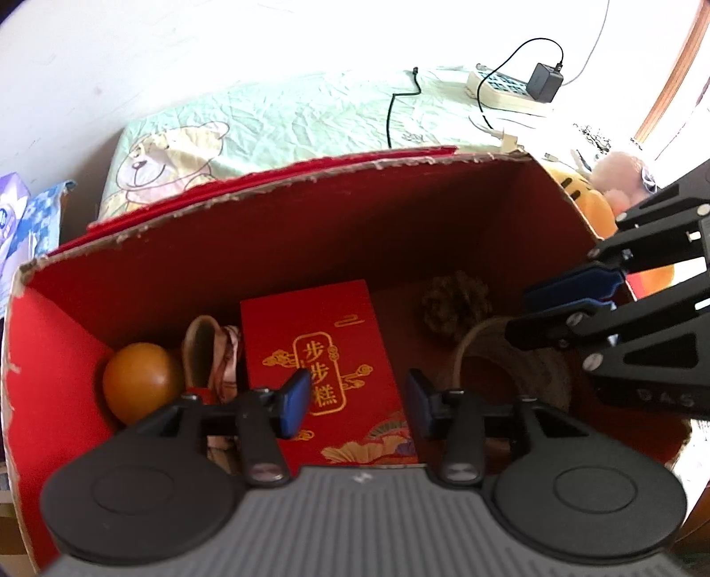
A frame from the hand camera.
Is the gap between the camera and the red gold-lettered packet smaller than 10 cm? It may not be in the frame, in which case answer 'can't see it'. no
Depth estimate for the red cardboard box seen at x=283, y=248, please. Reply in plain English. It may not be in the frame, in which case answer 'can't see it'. The red cardboard box seen at x=283, y=248 lies at roughly 16.7 cm from the camera.
